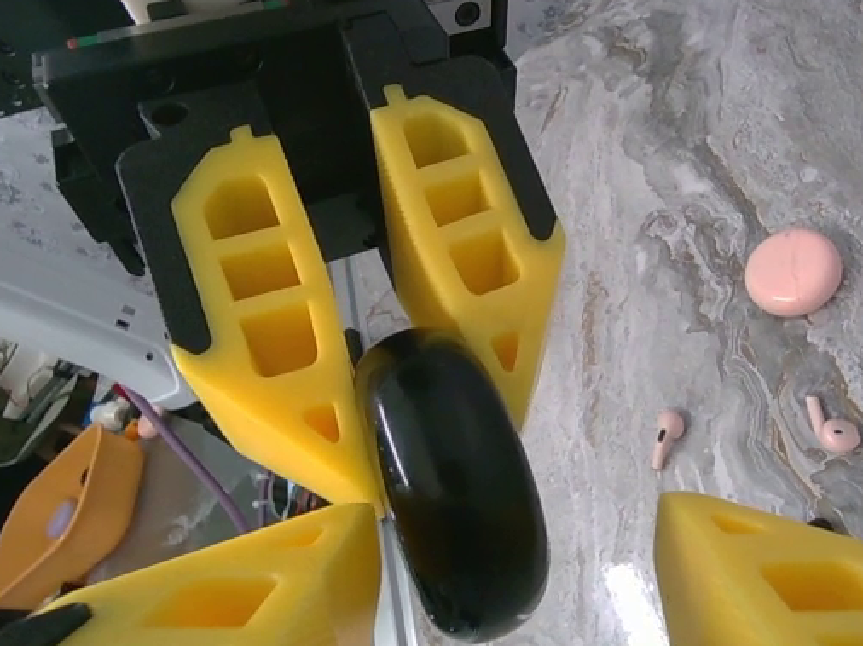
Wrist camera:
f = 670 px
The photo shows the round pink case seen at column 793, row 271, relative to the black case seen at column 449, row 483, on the right.
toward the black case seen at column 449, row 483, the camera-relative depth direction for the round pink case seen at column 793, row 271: closer
